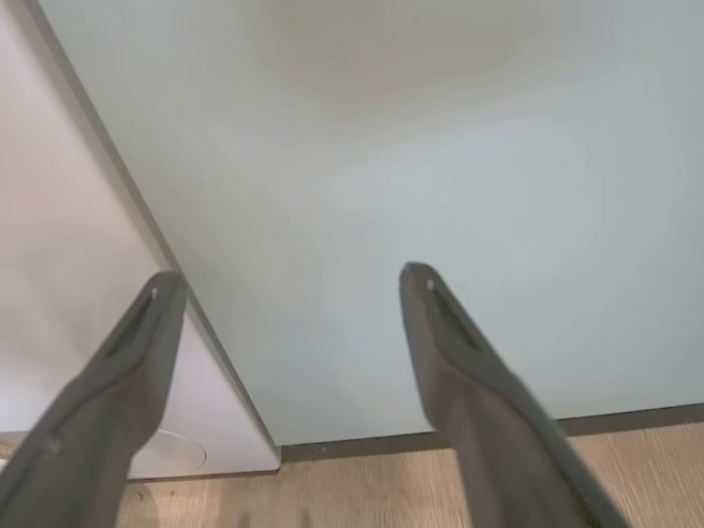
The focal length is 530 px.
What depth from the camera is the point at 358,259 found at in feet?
0.94

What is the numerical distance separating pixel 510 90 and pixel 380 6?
0.219ft

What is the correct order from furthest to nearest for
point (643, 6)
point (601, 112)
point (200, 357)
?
point (200, 357) → point (601, 112) → point (643, 6)

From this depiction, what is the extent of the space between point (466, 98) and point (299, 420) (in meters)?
0.29

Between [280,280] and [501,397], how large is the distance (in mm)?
222

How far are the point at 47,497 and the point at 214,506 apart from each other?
494 millimetres

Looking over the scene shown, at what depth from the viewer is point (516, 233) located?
0.924 ft

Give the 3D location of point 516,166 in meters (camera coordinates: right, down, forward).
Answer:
(0.075, -0.045, 0.249)

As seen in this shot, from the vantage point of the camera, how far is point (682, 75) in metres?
0.22

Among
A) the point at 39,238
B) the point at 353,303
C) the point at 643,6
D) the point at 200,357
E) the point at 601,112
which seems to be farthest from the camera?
the point at 200,357

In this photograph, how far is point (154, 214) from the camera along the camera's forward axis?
25.2cm

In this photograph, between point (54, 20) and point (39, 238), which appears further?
point (39, 238)

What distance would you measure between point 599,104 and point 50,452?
236 millimetres

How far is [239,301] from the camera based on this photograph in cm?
30.6

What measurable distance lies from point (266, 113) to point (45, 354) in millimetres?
239

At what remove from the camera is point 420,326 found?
0.10 meters

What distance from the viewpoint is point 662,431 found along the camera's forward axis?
1.665 ft

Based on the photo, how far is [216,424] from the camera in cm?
41.7

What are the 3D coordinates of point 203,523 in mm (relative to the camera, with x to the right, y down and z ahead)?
(-138, 239, 493)

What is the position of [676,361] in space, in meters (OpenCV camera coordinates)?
(0.219, 0.065, 0.386)

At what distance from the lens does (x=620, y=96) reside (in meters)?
0.23

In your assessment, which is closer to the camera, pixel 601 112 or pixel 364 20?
pixel 364 20

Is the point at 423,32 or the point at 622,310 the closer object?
the point at 423,32
